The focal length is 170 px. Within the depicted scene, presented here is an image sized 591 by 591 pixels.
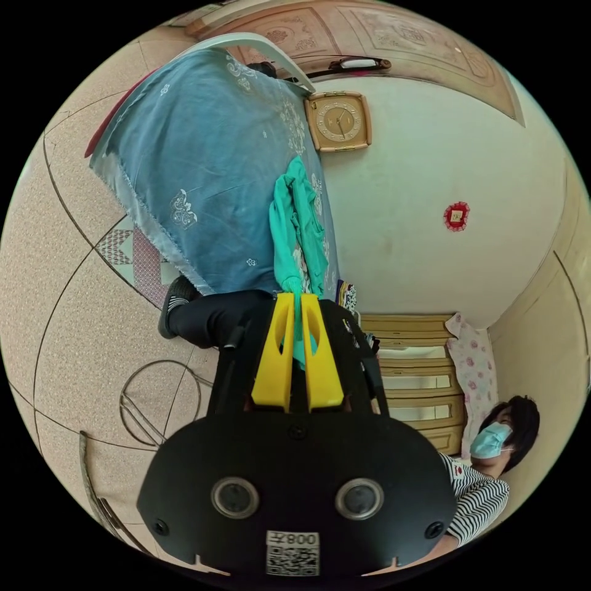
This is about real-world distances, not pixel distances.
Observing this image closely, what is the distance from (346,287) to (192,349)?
1408 mm

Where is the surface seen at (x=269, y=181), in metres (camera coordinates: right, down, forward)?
(-0.071, -0.299, 0.372)

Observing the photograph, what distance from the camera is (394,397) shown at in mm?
1672

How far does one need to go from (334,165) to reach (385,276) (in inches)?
49.06

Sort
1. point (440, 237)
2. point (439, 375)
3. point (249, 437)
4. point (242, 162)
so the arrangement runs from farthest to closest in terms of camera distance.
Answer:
point (439, 375) → point (440, 237) → point (242, 162) → point (249, 437)

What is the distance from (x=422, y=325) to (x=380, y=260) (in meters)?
1.234

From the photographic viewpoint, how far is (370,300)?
2150 millimetres

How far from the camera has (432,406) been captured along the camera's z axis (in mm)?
1421

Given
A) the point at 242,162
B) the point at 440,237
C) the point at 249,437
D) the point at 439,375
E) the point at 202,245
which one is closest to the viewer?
the point at 249,437

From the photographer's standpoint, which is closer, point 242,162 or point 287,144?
point 242,162

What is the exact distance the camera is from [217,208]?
312 millimetres

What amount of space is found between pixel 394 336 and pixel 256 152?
2.373 m

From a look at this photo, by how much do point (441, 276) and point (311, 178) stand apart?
5.669 feet

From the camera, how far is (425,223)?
3.726ft

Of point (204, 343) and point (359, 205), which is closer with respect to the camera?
point (204, 343)

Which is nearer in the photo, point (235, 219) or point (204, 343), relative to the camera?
point (235, 219)

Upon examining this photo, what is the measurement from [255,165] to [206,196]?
128 millimetres

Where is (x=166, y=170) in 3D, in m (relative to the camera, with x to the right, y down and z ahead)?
(-0.275, -0.274, 0.233)

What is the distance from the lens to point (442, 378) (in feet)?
5.096

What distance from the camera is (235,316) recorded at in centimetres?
36.5

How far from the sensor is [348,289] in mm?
1657

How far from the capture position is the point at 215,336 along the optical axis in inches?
15.27

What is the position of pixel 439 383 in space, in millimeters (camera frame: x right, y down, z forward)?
(1736, 1010, 1540)
